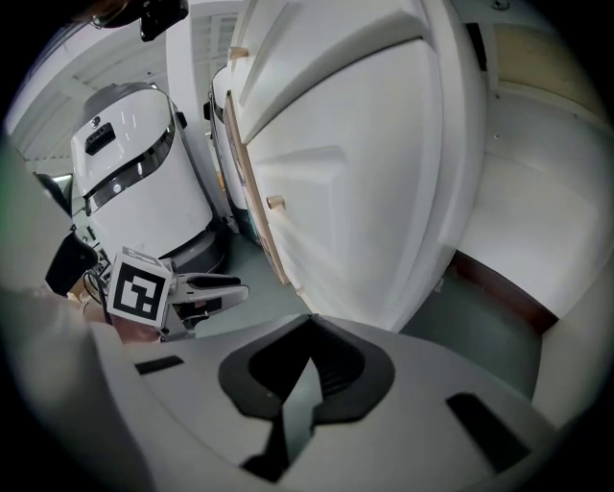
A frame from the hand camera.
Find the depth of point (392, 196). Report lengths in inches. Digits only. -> 2.7
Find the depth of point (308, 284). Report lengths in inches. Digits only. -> 12.4
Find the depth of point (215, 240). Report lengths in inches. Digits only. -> 26.6
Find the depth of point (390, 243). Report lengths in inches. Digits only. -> 3.3
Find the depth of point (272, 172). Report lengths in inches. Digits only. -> 8.4
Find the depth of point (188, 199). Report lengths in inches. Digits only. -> 22.0
